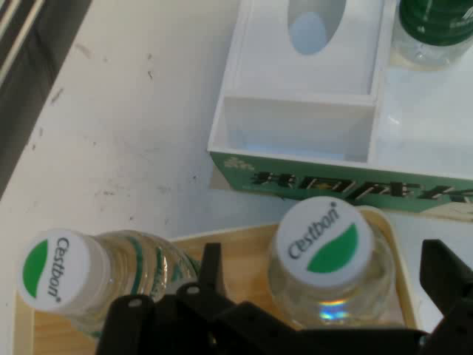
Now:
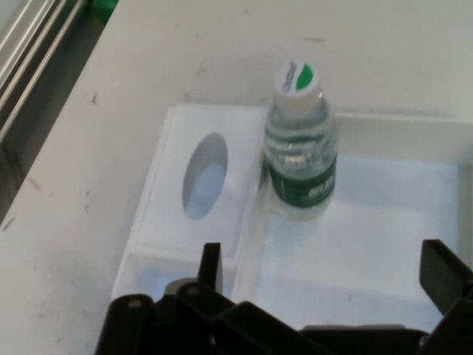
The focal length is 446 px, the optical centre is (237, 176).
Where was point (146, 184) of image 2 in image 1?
[239, 16]
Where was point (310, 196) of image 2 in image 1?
[464, 21]
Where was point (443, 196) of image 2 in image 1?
out of view
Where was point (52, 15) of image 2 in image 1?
out of view
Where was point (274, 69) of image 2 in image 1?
out of view
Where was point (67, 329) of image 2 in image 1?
[141, 206]
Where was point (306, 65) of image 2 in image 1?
out of view
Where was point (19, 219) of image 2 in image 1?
[70, 89]
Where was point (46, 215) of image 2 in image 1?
[102, 84]
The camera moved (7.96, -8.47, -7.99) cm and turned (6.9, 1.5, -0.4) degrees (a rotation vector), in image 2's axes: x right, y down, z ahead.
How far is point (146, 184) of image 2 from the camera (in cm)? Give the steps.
Match in image 1: (239, 16)
Lens distortion: small
Without the rotation = (239, 16) rotated by (-6.9, -1.5, 0.4) degrees = (228, 74)
Shift in y = 74 - 184 = -110 px
Pixels from centre = 74 - 176 = -102 px
Depth = (focal length * move down - pixels from centre * move ahead) / shift = (446 * (-8.47) - (-102) * (-7.99)) / (-110) = (-3777.62 - 814.98) / (-110) = -4592.6 / (-110) = 41.8 cm
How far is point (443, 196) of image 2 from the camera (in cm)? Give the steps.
Match in image 1: out of view, so can't triangulate
Estimated depth ~ 43.8 cm
